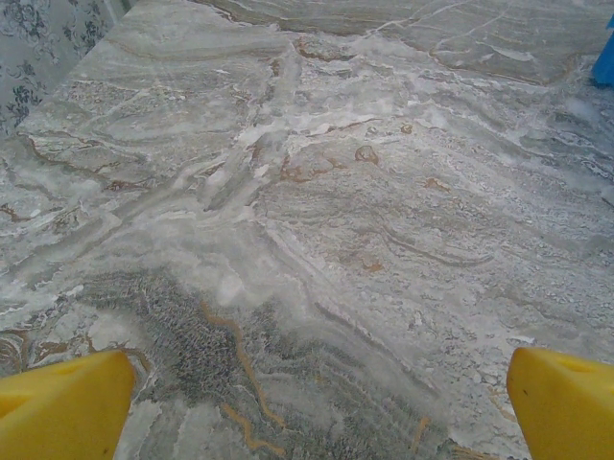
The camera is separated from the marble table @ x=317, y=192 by 8.0 inches.
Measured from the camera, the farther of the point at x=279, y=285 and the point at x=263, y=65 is the point at x=263, y=65.
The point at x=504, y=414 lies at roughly 5.3 inches from the camera.
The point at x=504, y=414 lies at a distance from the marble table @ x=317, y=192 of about 5.1 inches.
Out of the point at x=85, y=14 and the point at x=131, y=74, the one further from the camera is the point at x=85, y=14.
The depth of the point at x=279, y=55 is 11.4 inches.
